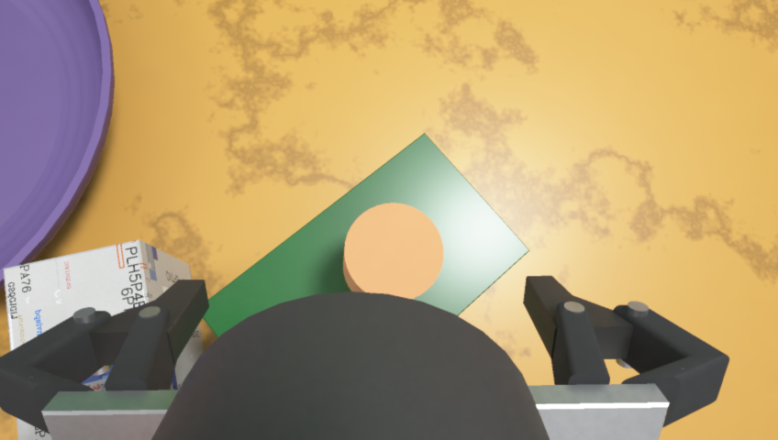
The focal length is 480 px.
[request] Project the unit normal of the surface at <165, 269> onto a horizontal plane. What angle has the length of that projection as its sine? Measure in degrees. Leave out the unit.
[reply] 90
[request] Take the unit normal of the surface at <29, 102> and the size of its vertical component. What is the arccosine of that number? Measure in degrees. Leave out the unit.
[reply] 0
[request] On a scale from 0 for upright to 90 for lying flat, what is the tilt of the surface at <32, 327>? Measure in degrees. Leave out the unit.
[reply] 90
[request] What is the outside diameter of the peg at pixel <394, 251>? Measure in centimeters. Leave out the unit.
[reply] 3.3
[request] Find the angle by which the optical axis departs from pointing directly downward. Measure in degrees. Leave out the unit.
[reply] 15
